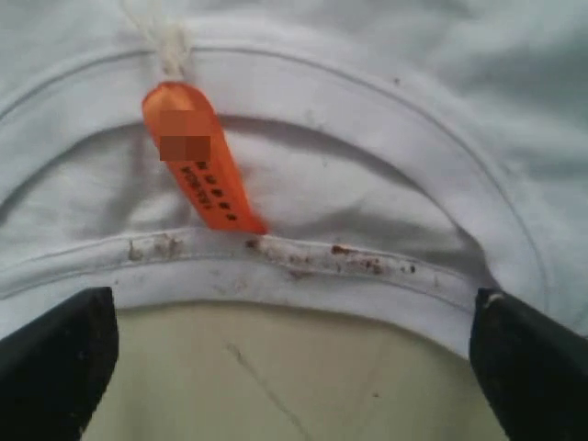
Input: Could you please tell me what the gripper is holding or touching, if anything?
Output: Nothing is clearly being held.
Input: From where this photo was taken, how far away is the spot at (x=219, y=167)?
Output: Roughly 0.131 meters
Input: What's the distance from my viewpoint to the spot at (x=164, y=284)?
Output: Roughly 0.155 meters
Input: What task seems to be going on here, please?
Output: The gripper seems to be positioned over a garment, perhaps to handle or inspect it, but the exact task isn't clear.
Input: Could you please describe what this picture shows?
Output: A close-up shows the white neckline of a garment with an orange tag inside and brownish stains along the collar, with two dark gripper fingers at the lower edges.
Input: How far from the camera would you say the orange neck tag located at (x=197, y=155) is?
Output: Roughly 0.128 meters
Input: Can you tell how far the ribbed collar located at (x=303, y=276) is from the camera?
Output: Roughly 0.154 meters
